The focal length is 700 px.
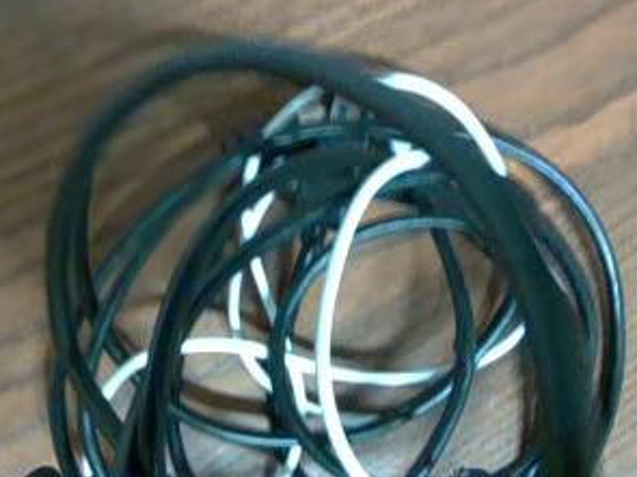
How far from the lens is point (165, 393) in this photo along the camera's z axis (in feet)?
0.581

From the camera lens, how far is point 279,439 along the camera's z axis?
7.59 inches

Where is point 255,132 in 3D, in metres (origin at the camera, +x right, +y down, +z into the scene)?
(-0.019, -0.031, 0.208)

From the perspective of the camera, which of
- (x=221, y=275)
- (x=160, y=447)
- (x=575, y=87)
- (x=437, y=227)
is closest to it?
(x=160, y=447)

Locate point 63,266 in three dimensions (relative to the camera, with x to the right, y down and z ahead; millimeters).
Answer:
(-71, 8, 191)

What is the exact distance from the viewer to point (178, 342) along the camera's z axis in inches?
7.30

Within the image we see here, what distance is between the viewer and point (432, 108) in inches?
8.67

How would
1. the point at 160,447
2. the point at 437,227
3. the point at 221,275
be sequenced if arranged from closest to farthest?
1. the point at 160,447
2. the point at 221,275
3. the point at 437,227

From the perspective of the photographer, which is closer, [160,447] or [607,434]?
[160,447]

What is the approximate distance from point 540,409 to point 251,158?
0.117 metres

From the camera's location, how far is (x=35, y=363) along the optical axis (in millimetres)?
190

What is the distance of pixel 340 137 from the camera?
0.204 metres

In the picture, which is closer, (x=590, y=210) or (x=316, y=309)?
(x=316, y=309)

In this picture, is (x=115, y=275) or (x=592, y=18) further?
(x=592, y=18)

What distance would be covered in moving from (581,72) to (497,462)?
13.0cm

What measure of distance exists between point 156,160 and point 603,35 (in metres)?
0.155

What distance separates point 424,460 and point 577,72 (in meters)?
0.136

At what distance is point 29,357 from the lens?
0.189 m

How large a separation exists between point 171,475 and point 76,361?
41 millimetres

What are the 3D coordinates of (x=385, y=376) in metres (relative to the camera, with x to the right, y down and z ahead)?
(0.019, 0.041, 0.207)

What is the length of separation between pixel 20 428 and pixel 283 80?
127mm

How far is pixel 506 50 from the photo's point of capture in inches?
9.27

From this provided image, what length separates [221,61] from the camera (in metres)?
0.212
